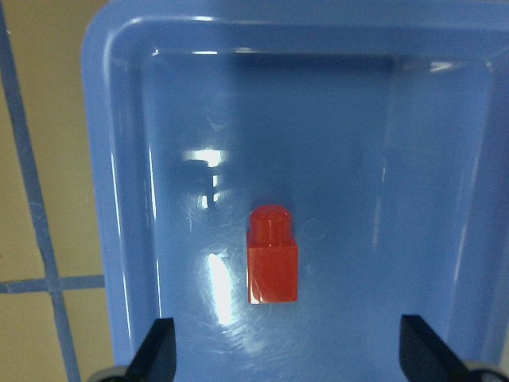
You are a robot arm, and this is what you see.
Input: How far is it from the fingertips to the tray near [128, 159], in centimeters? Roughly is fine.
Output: around 14 centimeters
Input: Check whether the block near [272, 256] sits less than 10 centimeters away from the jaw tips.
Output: yes
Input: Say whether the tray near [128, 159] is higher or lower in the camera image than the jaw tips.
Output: higher
